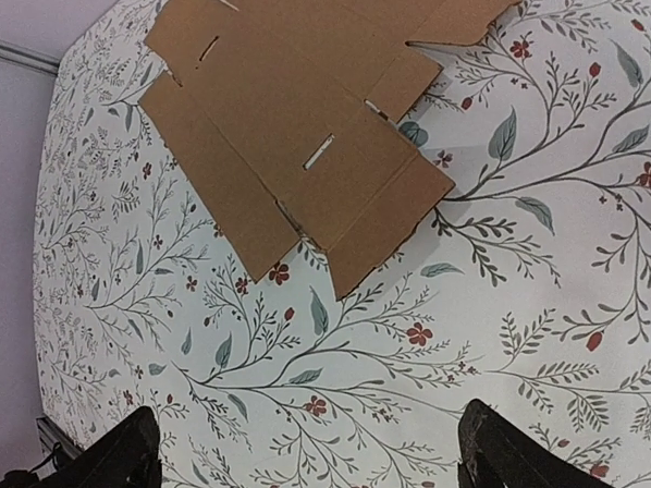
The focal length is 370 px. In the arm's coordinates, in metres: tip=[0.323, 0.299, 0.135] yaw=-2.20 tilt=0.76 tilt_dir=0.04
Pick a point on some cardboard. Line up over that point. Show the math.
Cardboard: pixel (277, 62)
Where the gripper would land: (420, 352)
Offset right in the picture ~ -0.094 m
Offset up in the picture ~ 0.215 m
Picture right, in the arm's axes = (cos(yaw), sin(yaw)) = (cos(-2.20), sin(-2.20)) = (-0.589, -0.808)
Picture up, in the arm's axes = (-sin(yaw), cos(yaw)) = (0.808, -0.589)
Move = offset right * picture right + offset up * picture up = -0.094 * (-0.589, -0.808) + 0.215 * (0.808, -0.589) = (0.229, -0.051) m
Target = tip + move = (0.323, 0.299) + (0.229, -0.051) = (0.552, 0.248) m
Length of the move = sqrt(0.229**2 + (-0.051)**2) = 0.235 m
Lined up before moving (within 0.02 m)? 0.235 >= 0.02, so no
